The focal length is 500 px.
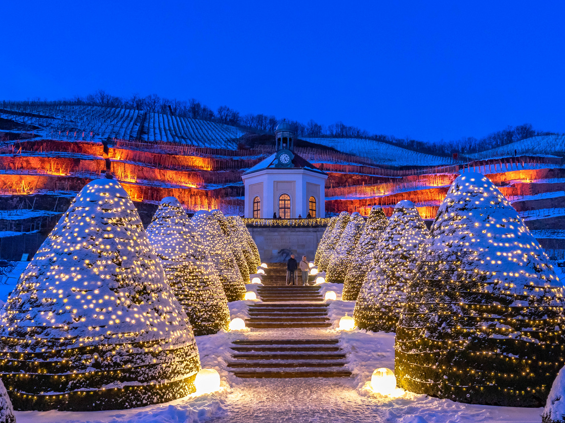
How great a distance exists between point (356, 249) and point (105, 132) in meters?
52.6

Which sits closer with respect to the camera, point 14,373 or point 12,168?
point 14,373

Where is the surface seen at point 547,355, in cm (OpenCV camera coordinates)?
(366, 198, 690)

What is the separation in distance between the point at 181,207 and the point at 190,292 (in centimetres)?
262

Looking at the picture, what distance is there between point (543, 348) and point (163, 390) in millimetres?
5414

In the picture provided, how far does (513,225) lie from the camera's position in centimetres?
767

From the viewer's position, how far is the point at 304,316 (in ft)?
51.5

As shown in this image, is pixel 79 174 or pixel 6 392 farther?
pixel 79 174

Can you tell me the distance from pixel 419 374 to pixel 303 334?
5700 millimetres

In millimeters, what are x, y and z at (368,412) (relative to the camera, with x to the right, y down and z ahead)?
(1281, 3004, 7526)

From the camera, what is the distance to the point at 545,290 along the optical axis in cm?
718

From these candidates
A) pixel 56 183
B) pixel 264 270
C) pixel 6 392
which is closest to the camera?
pixel 6 392

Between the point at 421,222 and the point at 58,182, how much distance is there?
43.1 m

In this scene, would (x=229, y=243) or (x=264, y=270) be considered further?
(x=264, y=270)

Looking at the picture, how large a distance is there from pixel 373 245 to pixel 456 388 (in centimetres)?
899

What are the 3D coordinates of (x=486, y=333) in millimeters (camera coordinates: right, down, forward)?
(2865, 1721, 7028)

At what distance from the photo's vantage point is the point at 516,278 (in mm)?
7243

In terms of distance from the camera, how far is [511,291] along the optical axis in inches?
283

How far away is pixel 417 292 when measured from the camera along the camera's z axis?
25.9ft

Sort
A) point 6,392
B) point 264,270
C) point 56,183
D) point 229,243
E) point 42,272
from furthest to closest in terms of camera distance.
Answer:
point 56,183
point 264,270
point 229,243
point 42,272
point 6,392

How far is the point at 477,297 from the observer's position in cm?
726

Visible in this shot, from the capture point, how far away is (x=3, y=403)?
19.3 feet

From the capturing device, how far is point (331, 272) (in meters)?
20.5
